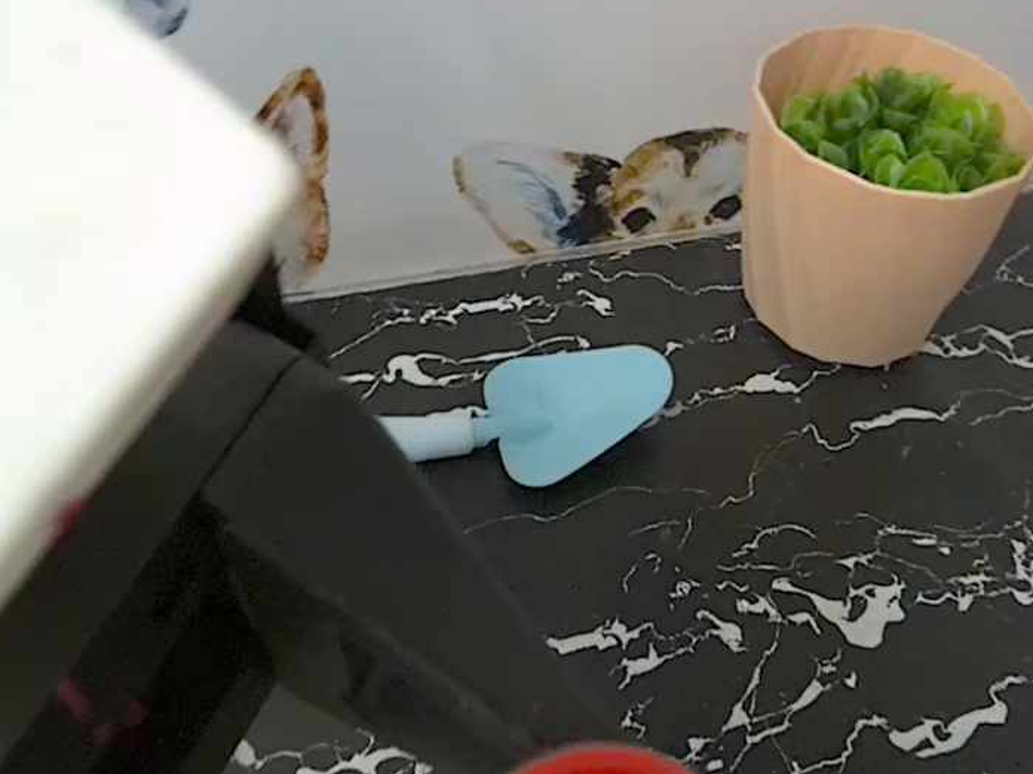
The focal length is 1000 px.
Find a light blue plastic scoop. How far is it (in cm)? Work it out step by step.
Position in the image: (567, 404)
Edge pixels: (511, 361), (565, 478)
Span in pixels = √((565 - 511)² + (478 - 361)²) = 129 px
Actual span ≈ 6.2 cm
Distance from the camera = focal length · actual span / span in pixels = 1000 · 6.2 / 129 = 48.1 cm
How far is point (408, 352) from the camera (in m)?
0.498
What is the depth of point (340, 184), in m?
0.552
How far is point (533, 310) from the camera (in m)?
0.524
